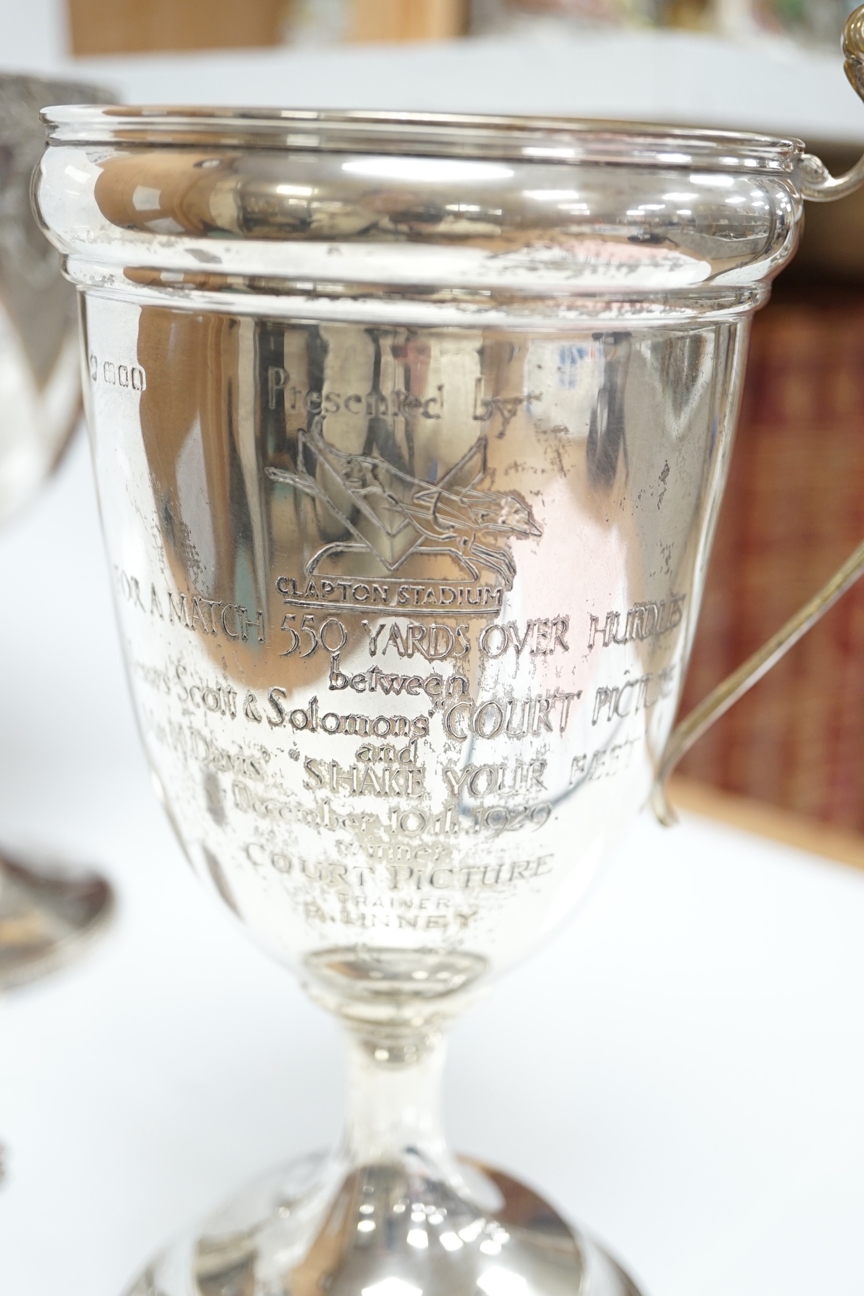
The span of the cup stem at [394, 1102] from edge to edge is 0.015 m.
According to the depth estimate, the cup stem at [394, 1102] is 0.337 m from the camera.
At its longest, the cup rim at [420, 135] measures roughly 0.093 m.
